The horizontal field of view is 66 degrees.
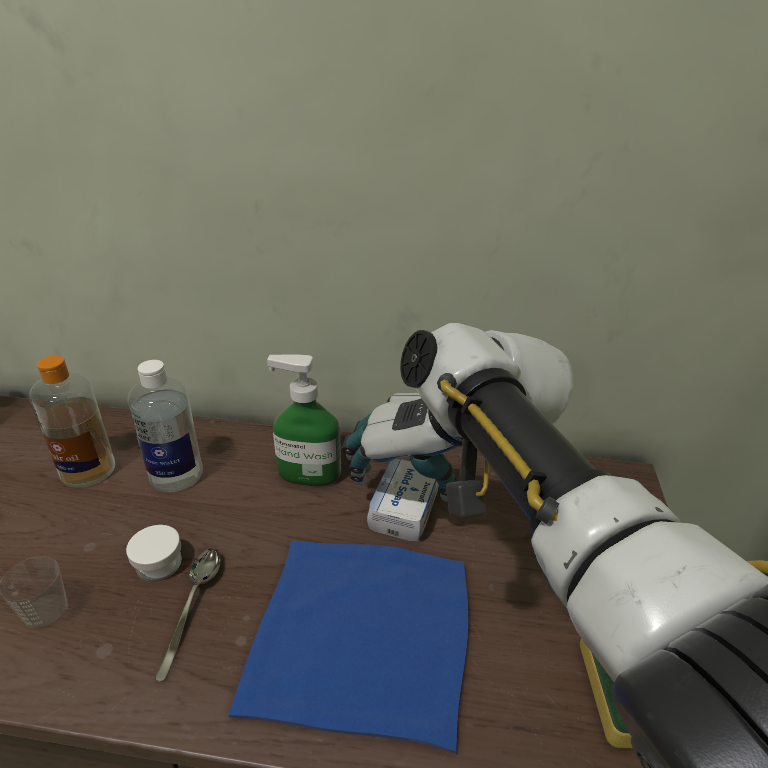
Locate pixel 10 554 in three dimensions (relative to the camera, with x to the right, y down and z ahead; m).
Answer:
(-0.392, 0.179, 0.619)

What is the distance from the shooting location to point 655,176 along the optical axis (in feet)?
1.91

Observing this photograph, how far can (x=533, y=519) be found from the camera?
318mm

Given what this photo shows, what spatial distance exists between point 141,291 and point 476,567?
0.52 metres

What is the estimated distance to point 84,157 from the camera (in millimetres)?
654

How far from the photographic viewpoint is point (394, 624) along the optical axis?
0.55m

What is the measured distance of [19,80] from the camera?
618 millimetres

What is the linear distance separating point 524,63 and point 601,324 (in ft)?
0.95

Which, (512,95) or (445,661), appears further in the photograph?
(512,95)

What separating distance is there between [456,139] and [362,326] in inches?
9.44

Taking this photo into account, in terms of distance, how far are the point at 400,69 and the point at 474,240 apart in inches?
7.25

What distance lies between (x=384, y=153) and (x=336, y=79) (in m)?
0.08

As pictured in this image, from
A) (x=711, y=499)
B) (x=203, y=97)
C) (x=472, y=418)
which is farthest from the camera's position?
(x=711, y=499)

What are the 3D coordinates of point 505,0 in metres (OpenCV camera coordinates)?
(0.107, -0.338, 0.520)

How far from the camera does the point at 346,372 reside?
2.498 ft

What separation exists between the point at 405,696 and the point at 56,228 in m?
0.65

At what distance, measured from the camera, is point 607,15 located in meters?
0.52

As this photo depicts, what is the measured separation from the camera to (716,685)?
18.4cm

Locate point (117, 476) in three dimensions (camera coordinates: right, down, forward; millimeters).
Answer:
(-326, 113, 720)

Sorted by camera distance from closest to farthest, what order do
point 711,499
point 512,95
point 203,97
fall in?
point 512,95 → point 203,97 → point 711,499

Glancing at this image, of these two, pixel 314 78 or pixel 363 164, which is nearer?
pixel 314 78

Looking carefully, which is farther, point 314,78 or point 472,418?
point 314,78

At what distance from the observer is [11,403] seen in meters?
0.84
